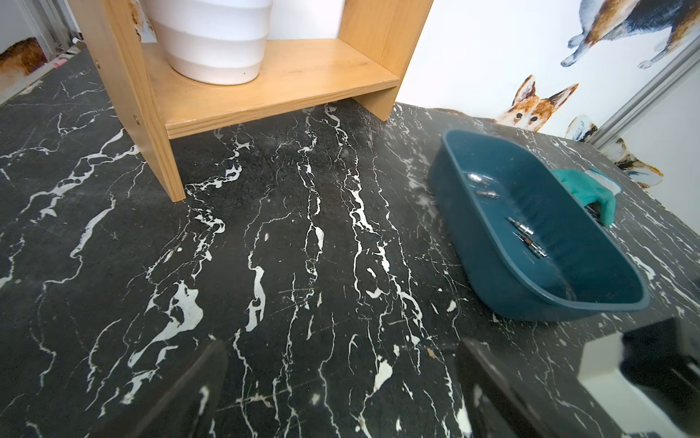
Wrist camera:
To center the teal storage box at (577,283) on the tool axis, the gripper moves 27.3 centimetres to the right and 10.8 centimetres down.
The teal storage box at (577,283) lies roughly 33.2 centimetres from the fingertips.
